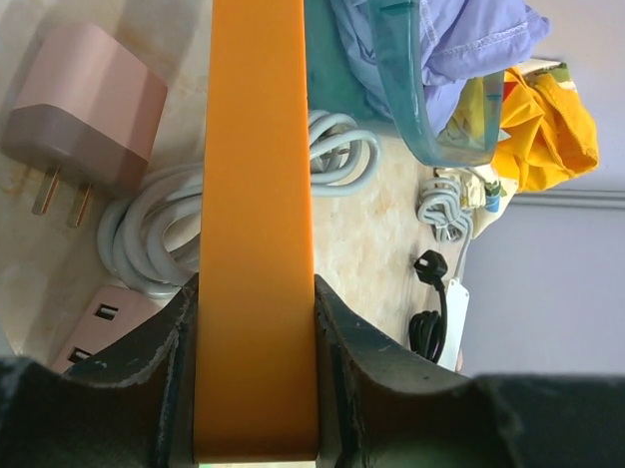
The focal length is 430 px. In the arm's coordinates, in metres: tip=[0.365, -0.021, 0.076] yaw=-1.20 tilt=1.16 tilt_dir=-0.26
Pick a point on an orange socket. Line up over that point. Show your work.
Orange socket: at (254, 190)
Where the gripper would land: (138, 269)
Gap right in the image ≈ -0.020 m, after correcting for the viewing angle (in raw pixels, the point is right of the landing spot)
Gap up in the image ≈ 0.031 m
Image right, in the arm's axes = (cos(yaw), sin(yaw)) = (cos(-1.20), sin(-1.20)) = (0.362, -0.932)
Image up, in the arm's axes = (-sin(yaw), cos(yaw)) = (0.932, 0.362)
Move = gap right × image right + gap up × image up = -0.020 × (0.362, -0.932) + 0.031 × (0.932, 0.362) = (0.022, 0.030) m
Goal = tip + move = (0.365, -0.021) + (0.022, 0.030) = (0.387, 0.009) m
Distance to move = √(0.022² + 0.030²) = 0.037 m
Already lined up (within 0.02 m)? 0.037 ≥ 0.02, so no
